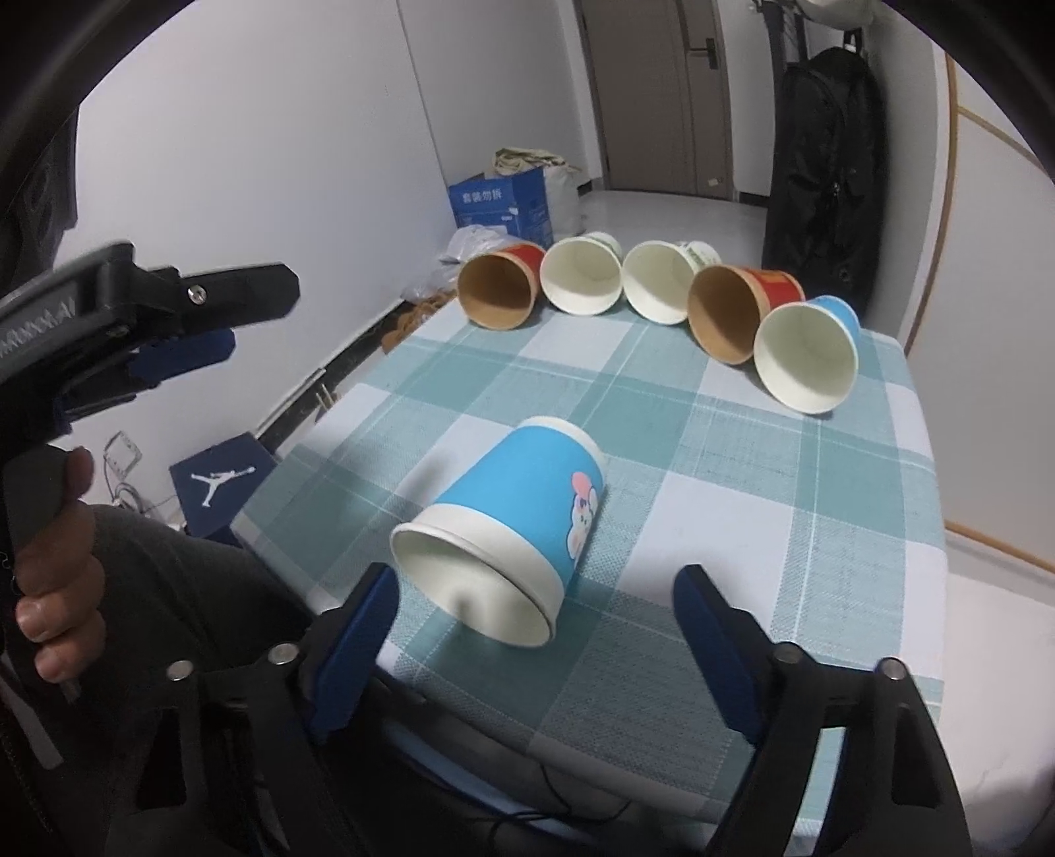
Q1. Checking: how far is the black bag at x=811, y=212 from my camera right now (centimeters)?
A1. 36.6 cm.

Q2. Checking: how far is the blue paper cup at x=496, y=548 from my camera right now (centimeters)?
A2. 12.4 cm.

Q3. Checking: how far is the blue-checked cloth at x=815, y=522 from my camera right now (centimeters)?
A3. 17.4 cm.

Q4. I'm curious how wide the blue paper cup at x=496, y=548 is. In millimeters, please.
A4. 58 mm.

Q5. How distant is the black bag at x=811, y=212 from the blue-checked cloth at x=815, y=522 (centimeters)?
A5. 45.4 cm.

